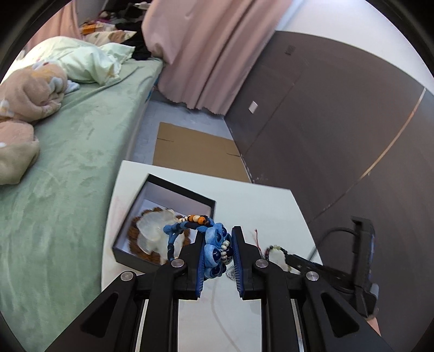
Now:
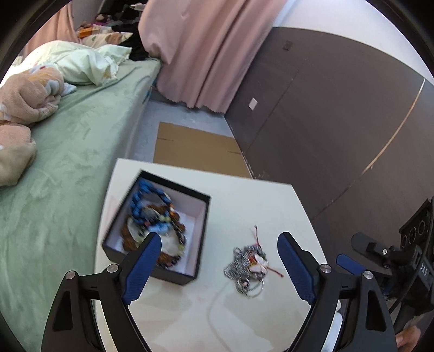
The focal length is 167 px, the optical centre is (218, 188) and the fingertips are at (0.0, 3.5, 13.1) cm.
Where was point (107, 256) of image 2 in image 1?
[114, 258]
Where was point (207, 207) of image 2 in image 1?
[213, 211]
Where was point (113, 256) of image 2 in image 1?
[120, 257]
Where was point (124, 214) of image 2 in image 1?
[131, 216]
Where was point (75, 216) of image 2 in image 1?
[80, 217]
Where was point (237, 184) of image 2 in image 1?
[238, 188]
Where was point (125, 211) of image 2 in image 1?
[133, 214]
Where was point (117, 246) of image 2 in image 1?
[124, 248]
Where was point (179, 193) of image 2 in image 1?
[185, 197]
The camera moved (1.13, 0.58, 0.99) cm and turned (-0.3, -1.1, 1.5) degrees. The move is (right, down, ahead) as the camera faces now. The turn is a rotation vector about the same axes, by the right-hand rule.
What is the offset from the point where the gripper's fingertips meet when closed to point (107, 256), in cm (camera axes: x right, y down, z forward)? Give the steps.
Same point in image 1: (114, 258)
Lens distortion: too large to triangulate
Depth by eye: about 15.1 cm
Right of the camera: about -13.0 cm
Down from the camera: about 8.0 cm
Offset = (right, down, depth) - fingertips = (-13.0, 8.0, 15.1) - (0.0, 3.5, 13.1) = (-13.0, 4.5, 2.0) cm
Would the fingertips close on that exact spot? no
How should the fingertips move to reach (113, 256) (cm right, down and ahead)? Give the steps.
Same point in image 1: (120, 257)
Lens distortion: too large to triangulate
Depth by eye: about 14.2 cm
Right of the camera: about -11.2 cm
Down from the camera: about 7.3 cm
Offset = (right, down, depth) - fingertips = (-11.2, 7.3, 14.2) - (0.0, 3.5, 13.1) = (-11.2, 3.8, 1.1) cm
Would the fingertips close on that exact spot? no
